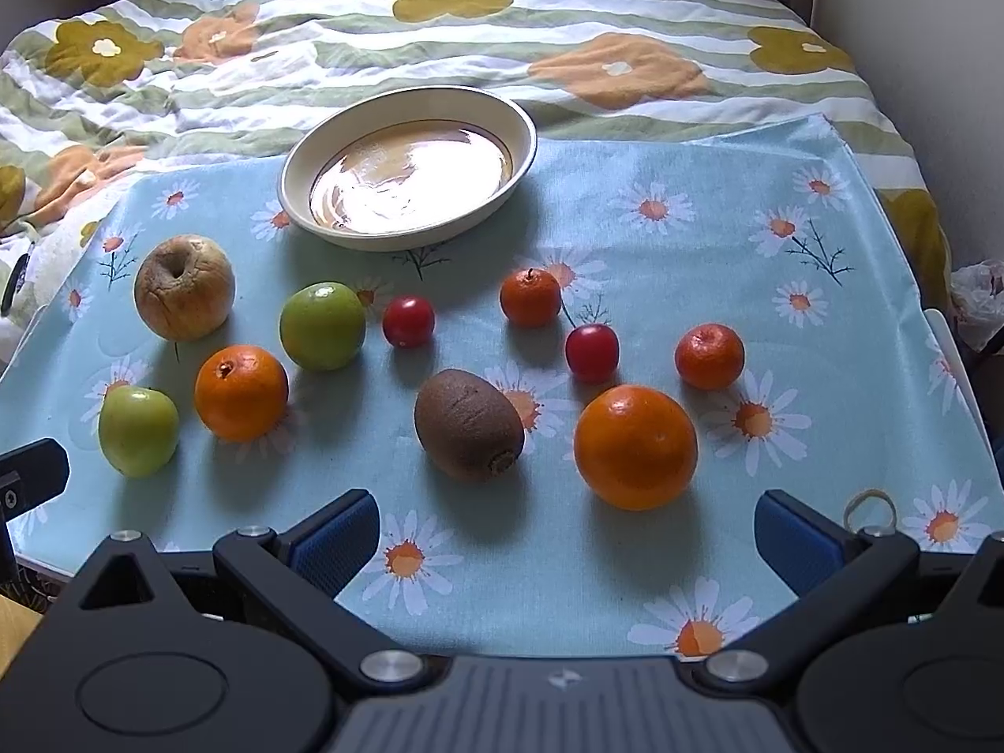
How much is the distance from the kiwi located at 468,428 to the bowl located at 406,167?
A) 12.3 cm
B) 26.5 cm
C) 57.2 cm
B
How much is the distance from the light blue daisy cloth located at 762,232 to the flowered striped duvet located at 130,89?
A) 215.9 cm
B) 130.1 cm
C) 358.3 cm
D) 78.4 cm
B
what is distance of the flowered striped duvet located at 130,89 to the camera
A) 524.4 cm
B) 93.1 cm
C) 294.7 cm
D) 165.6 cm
B
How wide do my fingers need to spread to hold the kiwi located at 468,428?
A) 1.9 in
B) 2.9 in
A
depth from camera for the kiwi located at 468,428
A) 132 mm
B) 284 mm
B
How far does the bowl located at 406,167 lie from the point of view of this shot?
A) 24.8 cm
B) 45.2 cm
B
